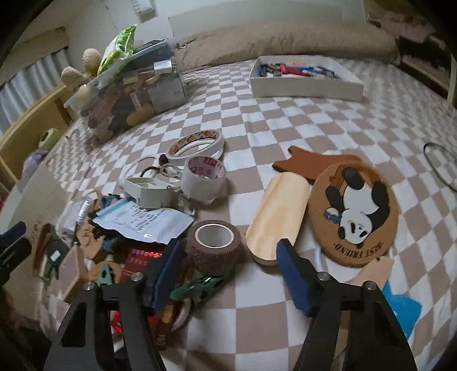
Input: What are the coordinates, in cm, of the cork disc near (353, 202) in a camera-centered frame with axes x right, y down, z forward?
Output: [10.7, 0.6, 12.7]
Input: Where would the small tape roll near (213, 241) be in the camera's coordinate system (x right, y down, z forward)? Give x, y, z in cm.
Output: [-1.3, 3.6, 13.5]
